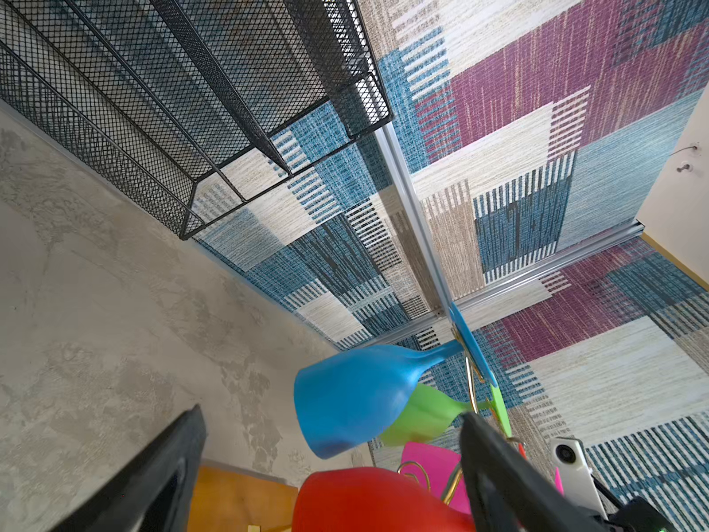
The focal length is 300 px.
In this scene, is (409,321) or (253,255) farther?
(409,321)

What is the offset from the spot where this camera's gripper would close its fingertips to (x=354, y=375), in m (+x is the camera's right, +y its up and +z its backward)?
(0.007, -0.044, -0.178)

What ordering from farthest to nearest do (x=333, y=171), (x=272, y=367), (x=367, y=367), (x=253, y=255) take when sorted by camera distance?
(x=253, y=255), (x=272, y=367), (x=333, y=171), (x=367, y=367)

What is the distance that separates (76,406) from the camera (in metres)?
0.259

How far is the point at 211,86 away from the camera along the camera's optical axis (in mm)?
345

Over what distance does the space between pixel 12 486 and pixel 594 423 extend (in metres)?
1.018

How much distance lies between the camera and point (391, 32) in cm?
40.0

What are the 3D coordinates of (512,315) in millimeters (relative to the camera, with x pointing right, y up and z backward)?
(476, -141, -956)

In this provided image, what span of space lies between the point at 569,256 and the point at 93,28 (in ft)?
3.808

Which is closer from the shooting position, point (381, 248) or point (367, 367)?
point (367, 367)

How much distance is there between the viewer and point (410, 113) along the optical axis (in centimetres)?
49.4

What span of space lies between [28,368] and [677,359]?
1.168 metres

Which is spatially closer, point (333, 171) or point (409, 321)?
point (333, 171)

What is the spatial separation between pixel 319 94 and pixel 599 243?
37.12 inches

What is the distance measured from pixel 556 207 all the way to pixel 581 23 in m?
0.409

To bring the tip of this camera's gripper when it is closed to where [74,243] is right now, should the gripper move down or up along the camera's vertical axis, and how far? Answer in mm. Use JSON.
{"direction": "up", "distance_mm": 72}

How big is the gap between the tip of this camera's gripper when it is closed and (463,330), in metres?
0.197

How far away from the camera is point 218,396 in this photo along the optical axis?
424 mm

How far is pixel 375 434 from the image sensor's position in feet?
0.924

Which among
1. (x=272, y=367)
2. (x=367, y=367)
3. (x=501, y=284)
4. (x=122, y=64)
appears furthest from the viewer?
(x=501, y=284)

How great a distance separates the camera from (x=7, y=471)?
0.204 m

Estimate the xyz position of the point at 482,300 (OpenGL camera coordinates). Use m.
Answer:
(0.409, -0.104, -1.006)

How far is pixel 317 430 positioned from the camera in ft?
0.872

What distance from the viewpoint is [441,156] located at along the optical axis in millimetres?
574

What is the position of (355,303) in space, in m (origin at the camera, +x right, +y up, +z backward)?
(-0.004, -0.101, -0.884)

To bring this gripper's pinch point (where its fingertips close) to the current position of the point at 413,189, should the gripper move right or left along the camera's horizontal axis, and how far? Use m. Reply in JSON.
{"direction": "right", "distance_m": 0.115}

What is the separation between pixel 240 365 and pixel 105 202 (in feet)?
0.995
